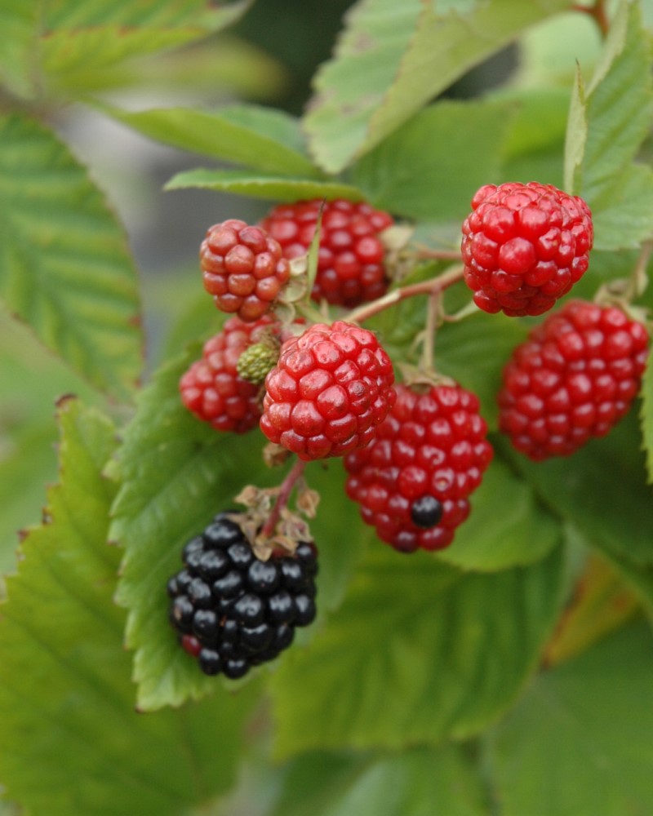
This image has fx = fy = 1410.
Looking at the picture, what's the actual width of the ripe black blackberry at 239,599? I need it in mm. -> 21 millimeters
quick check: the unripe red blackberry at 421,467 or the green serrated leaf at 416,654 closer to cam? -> the unripe red blackberry
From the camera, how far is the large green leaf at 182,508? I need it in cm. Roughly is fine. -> 20 centimeters
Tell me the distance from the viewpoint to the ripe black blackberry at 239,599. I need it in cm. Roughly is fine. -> 18 centimeters
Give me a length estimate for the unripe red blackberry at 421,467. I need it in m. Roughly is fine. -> 0.02 meters
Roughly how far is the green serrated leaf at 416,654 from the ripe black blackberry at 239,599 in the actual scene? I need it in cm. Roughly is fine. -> 8 centimeters
